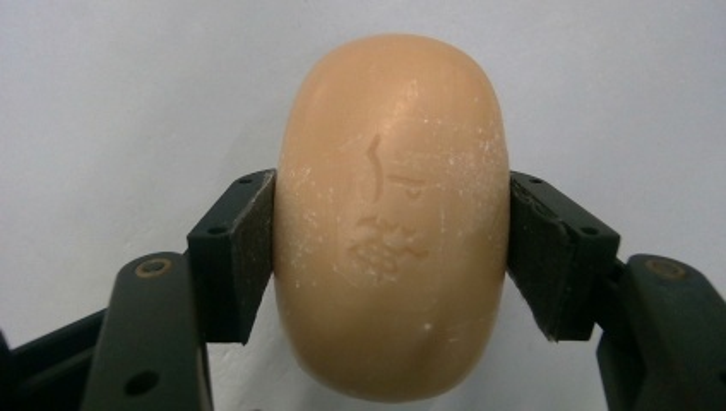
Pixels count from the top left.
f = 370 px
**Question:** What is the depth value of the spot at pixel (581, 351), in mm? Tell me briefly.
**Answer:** About 129 millimeters.

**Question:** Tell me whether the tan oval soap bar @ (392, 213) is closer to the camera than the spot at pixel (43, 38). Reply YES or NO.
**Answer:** YES

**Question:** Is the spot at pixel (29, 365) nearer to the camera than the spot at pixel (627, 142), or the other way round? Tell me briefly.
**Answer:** Pretty sure it's the spot at pixel (29, 365).

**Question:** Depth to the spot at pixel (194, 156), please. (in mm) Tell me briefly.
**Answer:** The spot at pixel (194, 156) sits about 138 millimeters away.

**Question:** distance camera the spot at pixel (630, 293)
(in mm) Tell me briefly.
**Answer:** Around 66 millimeters.

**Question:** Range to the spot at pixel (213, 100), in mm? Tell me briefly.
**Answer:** Its depth is about 139 millimeters.

